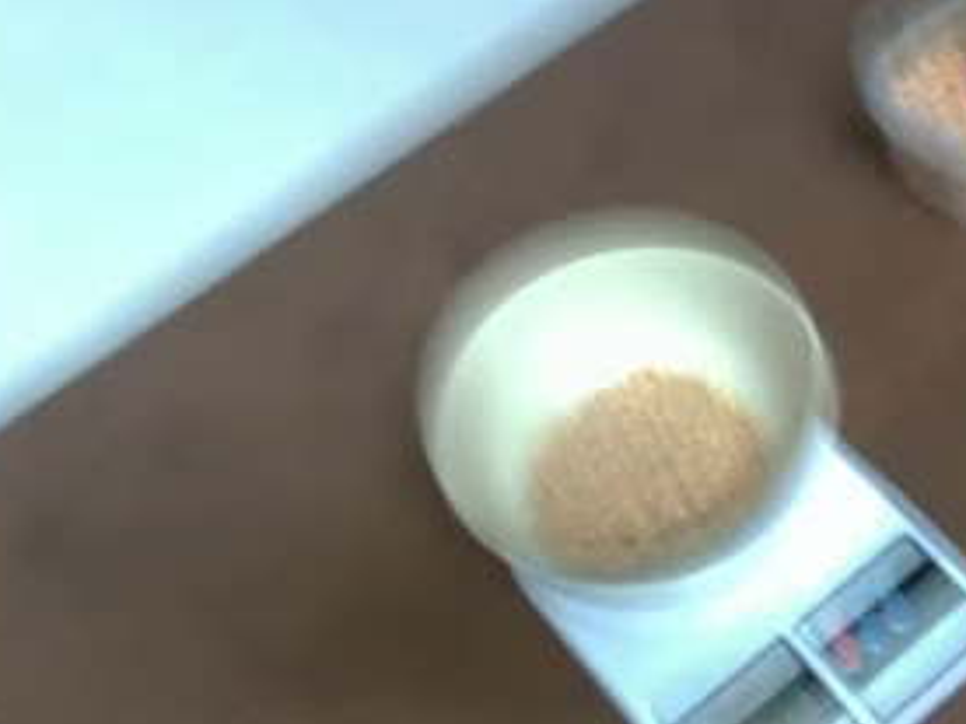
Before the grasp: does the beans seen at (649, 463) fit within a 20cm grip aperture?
yep
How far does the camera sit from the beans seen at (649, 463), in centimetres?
52.4cm
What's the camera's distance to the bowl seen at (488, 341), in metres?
0.513m
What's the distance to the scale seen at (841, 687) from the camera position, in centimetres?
48.2cm
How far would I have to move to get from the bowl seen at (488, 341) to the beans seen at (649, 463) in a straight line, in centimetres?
9.2cm
